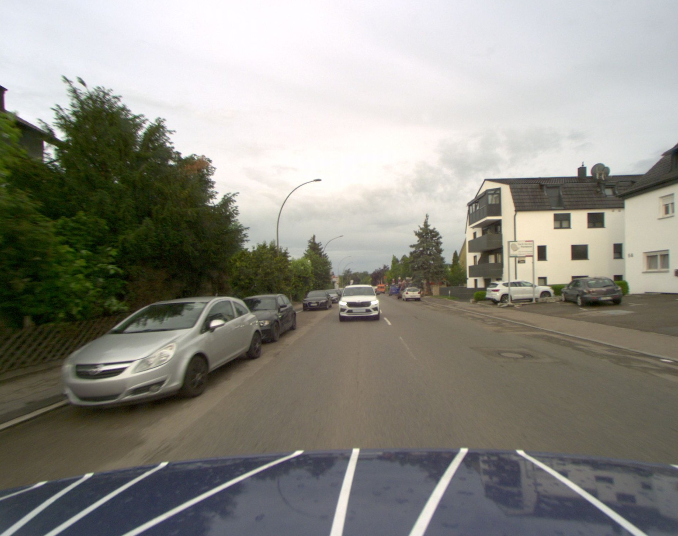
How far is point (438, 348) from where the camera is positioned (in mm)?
8151

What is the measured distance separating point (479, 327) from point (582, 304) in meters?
7.66

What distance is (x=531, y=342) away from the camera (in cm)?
888

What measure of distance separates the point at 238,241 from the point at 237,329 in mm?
5953

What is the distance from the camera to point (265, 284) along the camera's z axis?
2352 cm

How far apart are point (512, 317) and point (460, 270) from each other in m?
34.9

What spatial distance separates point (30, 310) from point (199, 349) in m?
5.12

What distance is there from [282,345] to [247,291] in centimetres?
1505

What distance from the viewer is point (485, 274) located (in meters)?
30.9

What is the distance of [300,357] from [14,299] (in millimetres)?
6327

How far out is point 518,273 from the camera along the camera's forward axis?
2744cm

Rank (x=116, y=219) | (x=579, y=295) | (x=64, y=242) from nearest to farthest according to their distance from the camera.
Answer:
(x=64, y=242)
(x=116, y=219)
(x=579, y=295)

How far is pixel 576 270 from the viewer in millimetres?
27106

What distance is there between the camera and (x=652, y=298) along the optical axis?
656 inches

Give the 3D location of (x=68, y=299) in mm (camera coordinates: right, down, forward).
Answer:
(-6237, 755, 7772)

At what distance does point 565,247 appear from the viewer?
27250mm

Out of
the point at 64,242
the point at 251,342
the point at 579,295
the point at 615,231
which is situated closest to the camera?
the point at 251,342

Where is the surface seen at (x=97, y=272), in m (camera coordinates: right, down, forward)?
(-5.97, 0.14, 8.31)

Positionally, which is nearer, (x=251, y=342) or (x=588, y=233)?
(x=251, y=342)

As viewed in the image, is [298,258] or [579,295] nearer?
[579,295]

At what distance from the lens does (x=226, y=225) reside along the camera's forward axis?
11.5 meters

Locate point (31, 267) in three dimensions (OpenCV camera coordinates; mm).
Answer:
(-5738, 16, 6367)

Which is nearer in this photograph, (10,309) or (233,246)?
(10,309)
